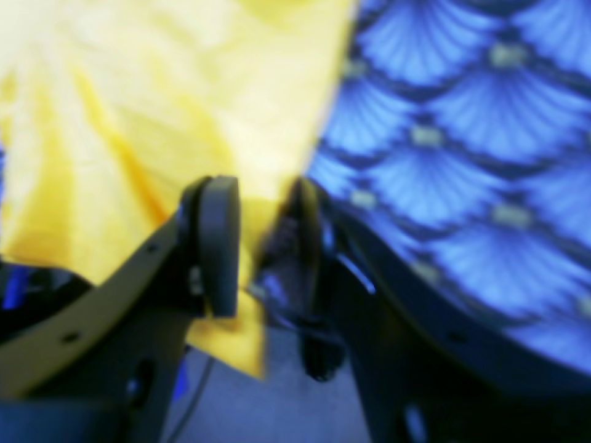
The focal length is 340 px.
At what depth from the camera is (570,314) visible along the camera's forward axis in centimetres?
8.9

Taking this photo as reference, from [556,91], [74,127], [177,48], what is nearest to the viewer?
[556,91]

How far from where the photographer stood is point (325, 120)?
10.7cm

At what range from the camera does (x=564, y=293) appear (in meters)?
0.089

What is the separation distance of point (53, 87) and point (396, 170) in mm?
167

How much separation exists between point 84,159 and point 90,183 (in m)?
0.012

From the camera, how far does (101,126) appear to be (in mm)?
146

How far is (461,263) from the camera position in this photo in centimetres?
9.7

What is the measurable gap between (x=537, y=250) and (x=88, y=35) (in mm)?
184

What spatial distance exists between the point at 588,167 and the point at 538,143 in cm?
1.1

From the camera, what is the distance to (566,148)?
0.085m

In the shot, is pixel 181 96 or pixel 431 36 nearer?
pixel 431 36

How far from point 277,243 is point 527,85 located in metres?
0.082

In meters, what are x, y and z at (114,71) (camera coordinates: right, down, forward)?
(-0.078, -0.065, 0.138)

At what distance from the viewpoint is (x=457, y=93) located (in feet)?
0.303

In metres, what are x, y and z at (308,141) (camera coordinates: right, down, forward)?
(0.004, -0.026, 0.110)

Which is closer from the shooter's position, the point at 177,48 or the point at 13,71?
the point at 177,48

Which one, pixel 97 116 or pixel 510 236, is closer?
pixel 510 236

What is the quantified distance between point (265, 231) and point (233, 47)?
0.214 feet

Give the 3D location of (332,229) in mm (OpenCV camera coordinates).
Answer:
(9, 2, 88)

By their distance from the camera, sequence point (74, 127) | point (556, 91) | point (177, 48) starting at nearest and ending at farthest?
point (556, 91) < point (177, 48) < point (74, 127)

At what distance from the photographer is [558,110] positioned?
3.32 inches

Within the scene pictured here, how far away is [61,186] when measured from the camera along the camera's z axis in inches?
6.60
